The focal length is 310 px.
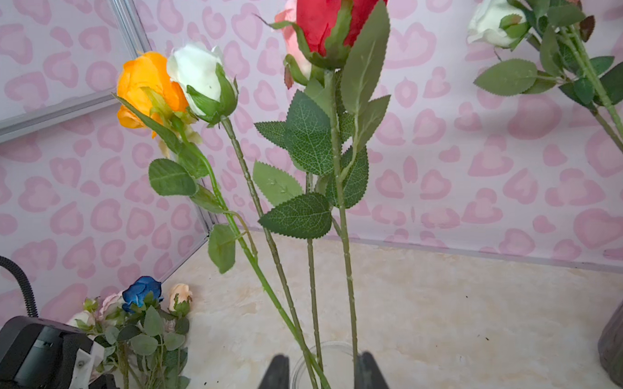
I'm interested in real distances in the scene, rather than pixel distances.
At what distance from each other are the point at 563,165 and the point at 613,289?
19.5 cm

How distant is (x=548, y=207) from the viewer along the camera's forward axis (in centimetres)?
52.9

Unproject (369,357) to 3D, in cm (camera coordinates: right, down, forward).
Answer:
(1.7, 4.3, 8.7)

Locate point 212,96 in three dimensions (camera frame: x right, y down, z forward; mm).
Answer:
(-80, -74, 254)

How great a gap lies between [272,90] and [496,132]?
43.6 centimetres

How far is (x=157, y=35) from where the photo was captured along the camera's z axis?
0.729 m

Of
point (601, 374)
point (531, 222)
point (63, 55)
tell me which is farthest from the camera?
point (63, 55)

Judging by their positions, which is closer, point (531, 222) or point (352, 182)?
point (352, 182)

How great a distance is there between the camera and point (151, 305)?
566mm

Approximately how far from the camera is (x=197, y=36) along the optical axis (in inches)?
26.96

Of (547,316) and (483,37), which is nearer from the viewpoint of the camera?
(483,37)

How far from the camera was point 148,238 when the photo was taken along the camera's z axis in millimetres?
802

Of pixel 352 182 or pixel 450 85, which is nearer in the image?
pixel 352 182

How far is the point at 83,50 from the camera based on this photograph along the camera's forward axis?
658 mm

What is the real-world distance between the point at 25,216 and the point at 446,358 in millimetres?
761

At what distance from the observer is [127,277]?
759 millimetres

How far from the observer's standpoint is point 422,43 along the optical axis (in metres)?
0.504

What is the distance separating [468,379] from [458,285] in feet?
0.528

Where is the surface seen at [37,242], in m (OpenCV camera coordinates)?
(-0.522, 0.086, 0.608)

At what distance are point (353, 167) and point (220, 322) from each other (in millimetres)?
489

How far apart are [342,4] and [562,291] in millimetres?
556

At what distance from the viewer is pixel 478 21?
1.059ft

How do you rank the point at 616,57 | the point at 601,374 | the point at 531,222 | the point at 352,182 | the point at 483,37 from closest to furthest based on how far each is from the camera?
1. the point at 352,182
2. the point at 483,37
3. the point at 601,374
4. the point at 616,57
5. the point at 531,222
